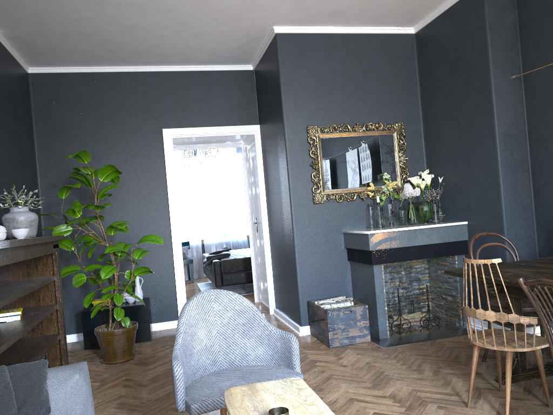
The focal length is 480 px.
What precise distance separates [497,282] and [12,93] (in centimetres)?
443

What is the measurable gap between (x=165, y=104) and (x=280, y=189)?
1.74 metres

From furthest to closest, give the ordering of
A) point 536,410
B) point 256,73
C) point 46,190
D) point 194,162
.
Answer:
point 194,162
point 256,73
point 46,190
point 536,410

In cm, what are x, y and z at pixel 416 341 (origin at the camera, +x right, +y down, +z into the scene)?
(120, 108, 409)

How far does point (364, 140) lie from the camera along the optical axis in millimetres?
4835

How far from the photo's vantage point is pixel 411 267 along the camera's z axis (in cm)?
490

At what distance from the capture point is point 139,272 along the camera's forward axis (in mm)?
4306

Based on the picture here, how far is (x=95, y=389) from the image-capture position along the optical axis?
11.7 ft

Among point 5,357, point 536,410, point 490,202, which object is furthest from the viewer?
point 490,202

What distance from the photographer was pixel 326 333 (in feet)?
13.6

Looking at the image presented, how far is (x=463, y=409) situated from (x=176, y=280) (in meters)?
3.56

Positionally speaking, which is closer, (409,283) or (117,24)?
(117,24)

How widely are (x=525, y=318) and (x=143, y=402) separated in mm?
2427

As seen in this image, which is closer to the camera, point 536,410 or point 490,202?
point 536,410

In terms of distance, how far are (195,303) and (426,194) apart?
10.8 feet

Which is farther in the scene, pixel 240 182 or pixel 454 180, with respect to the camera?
pixel 240 182

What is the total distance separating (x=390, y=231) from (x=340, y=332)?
984 mm

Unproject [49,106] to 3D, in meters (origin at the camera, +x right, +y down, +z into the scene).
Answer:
(-2.48, -1.18, 5.23)

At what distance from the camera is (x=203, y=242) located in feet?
33.6

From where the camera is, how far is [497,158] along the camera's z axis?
3.96 meters

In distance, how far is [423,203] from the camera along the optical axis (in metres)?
4.67

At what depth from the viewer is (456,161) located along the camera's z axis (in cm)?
451

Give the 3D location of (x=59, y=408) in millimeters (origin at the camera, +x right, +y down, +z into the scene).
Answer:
(-886, 791, 1957)
